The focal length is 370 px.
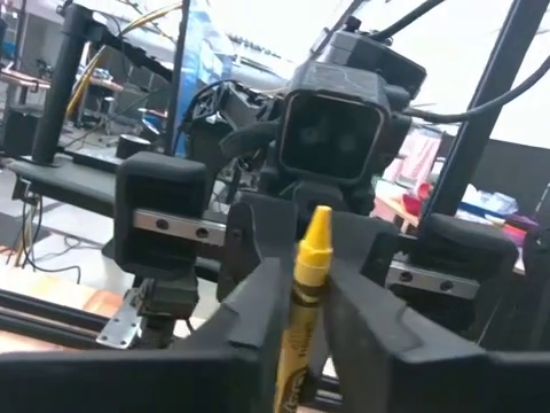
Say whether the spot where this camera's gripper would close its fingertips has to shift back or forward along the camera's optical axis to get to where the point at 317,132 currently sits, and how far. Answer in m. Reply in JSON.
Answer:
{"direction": "forward", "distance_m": 0.068}

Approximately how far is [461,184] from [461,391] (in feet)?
1.845

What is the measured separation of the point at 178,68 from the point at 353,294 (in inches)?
34.35

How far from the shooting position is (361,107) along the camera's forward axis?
0.167 meters

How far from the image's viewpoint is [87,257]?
2611 millimetres

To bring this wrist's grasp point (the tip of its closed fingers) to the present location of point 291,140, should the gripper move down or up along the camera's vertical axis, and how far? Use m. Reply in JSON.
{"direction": "up", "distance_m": 0.052}

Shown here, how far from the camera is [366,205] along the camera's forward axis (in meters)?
0.190

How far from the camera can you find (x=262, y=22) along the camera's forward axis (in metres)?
4.379

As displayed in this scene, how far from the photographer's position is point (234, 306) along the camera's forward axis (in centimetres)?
7.3

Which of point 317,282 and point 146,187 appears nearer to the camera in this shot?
point 317,282

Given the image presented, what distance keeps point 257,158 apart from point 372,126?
133mm

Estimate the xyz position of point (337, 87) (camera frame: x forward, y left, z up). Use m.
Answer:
(0.167, -0.028, 0.053)

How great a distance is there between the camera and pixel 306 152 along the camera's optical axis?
0.184 metres

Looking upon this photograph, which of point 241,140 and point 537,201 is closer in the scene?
point 241,140

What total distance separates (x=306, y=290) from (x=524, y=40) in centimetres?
57.9

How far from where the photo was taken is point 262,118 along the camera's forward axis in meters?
0.278

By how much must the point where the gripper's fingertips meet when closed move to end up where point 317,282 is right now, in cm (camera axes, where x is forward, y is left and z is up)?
(-1.5, -0.3, 0.1)

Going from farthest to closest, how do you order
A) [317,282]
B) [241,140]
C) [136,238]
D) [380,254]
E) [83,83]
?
1. [83,83]
2. [241,140]
3. [136,238]
4. [380,254]
5. [317,282]

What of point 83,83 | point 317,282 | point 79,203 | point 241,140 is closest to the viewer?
point 317,282

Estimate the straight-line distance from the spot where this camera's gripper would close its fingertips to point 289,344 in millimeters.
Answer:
20

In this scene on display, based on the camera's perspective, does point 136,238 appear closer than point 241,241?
No

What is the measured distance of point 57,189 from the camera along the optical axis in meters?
0.872

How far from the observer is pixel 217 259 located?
0.186 metres

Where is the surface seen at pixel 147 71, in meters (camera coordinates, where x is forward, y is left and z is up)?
(1.068, 0.371, 0.390)

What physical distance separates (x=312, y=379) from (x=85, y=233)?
3.209m

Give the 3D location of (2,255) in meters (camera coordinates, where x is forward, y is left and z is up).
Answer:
(2.247, 1.688, -0.302)

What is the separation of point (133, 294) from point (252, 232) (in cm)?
66.6
